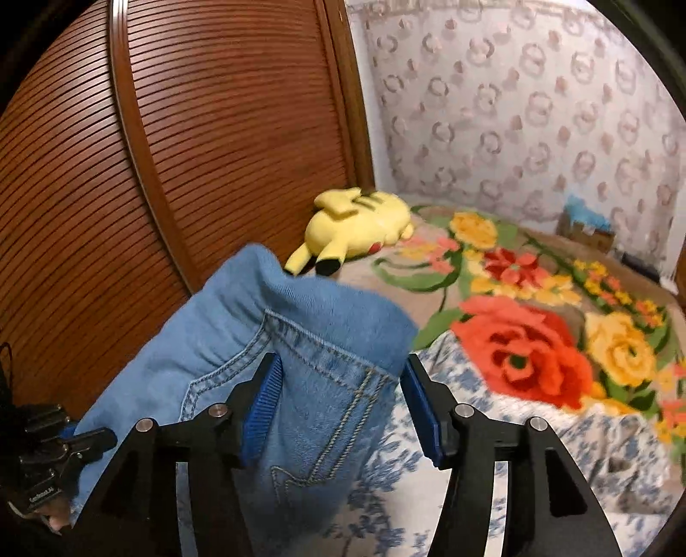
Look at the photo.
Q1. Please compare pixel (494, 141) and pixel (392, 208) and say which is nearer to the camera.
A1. pixel (392, 208)

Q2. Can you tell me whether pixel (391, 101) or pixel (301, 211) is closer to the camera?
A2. pixel (301, 211)

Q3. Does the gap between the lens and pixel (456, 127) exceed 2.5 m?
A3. no

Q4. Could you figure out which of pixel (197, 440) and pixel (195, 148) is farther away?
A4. pixel (195, 148)

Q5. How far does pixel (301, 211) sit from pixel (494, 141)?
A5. 1.168 m

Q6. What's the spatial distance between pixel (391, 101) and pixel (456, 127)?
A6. 0.441 m

